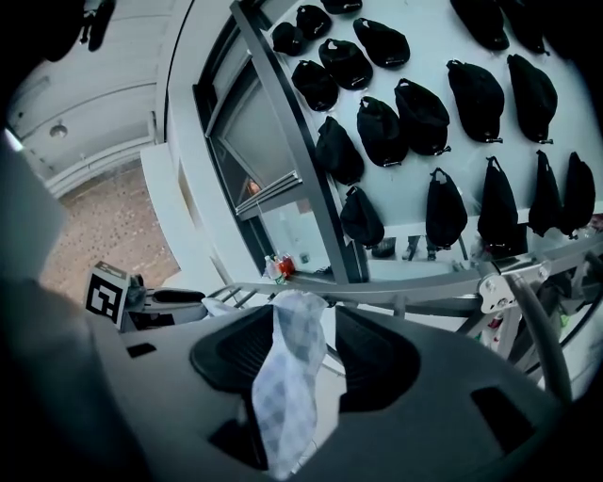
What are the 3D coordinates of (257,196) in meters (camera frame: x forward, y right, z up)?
(0.863, -0.291, 0.255)

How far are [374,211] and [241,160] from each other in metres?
1.211

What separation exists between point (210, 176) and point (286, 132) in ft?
3.035

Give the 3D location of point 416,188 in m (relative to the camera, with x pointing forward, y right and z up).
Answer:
(0.398, 0.390, 0.163)

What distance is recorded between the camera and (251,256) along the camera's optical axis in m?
1.285

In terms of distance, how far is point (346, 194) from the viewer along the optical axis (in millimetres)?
549

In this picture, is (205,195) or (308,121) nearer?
(308,121)

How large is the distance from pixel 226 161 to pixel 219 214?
1.561ft

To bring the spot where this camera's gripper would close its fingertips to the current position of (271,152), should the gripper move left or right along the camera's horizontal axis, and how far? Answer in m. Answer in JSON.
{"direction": "left", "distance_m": 0.220}

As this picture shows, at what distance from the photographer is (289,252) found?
132.1cm

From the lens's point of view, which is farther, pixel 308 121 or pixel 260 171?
pixel 260 171

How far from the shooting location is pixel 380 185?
0.481 meters

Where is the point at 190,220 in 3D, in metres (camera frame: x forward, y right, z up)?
(0.948, -0.888, 0.123)

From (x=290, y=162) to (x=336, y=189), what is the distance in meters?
0.485

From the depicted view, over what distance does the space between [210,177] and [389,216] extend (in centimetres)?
133.3

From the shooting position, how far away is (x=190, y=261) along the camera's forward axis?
3.058 feet

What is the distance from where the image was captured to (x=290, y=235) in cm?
120.3

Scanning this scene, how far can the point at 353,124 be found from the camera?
1.417 feet

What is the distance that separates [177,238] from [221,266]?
42.9cm

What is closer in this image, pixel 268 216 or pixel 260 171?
pixel 260 171

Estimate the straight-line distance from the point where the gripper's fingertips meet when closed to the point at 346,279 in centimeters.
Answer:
59.0

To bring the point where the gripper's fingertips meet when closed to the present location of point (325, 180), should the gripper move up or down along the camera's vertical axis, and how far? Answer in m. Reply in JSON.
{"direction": "up", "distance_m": 0.278}

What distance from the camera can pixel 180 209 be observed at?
35.16 inches

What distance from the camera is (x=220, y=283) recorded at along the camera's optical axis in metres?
1.079

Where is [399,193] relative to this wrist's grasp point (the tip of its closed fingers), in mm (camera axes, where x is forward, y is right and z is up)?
(340, 354, 208)
